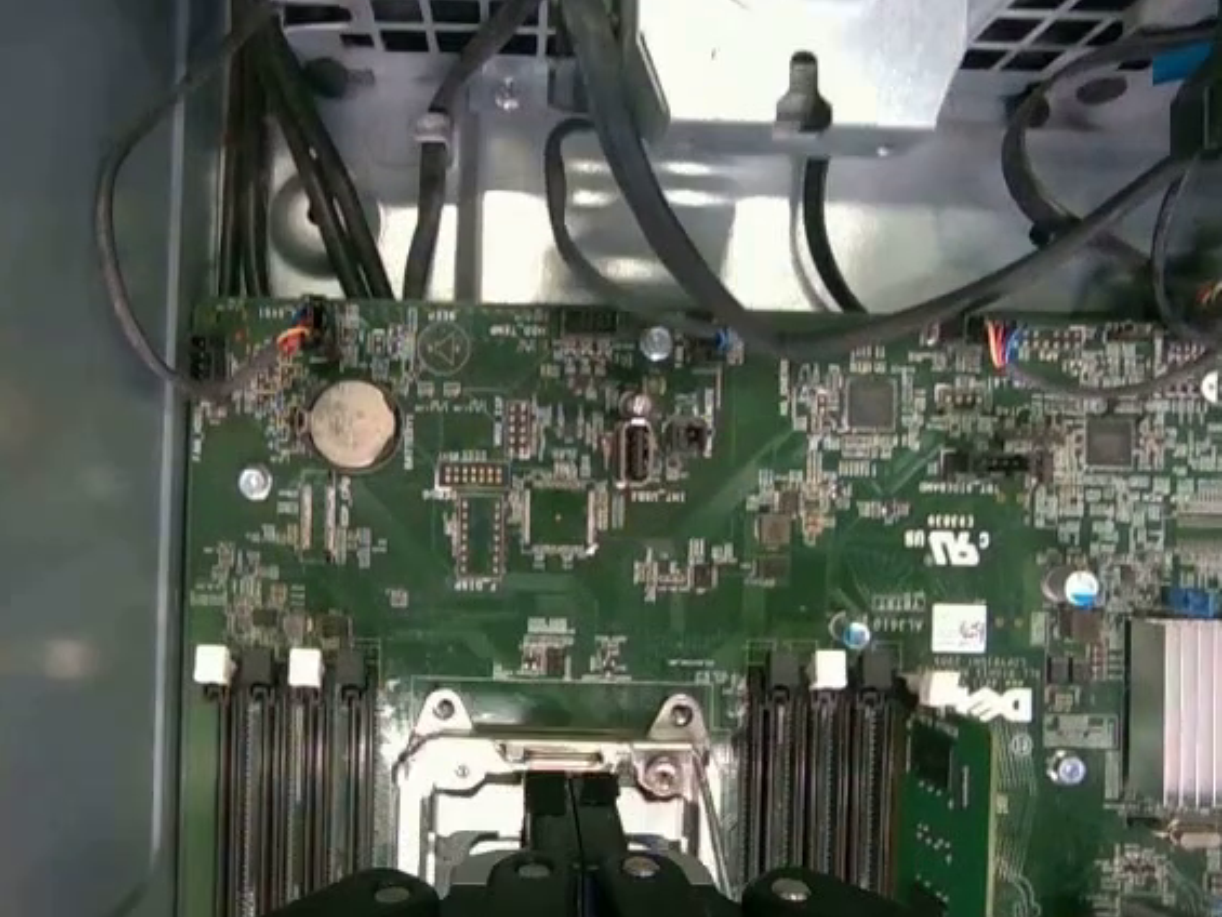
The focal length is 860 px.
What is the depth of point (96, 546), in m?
0.166
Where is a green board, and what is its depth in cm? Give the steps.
Position in the image: (565, 530)
Edge pixels: (187, 590), (1126, 649)
Size in pixels = √((1126 - 187)² + (649 - 590)²) = 941 px
True size ≈ 22.4 cm
Depth = focal length · true size / size in pixels = 860 · 22.4 / 941 = 20.5 cm
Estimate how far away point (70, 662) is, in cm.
15.8
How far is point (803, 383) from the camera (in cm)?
20.4
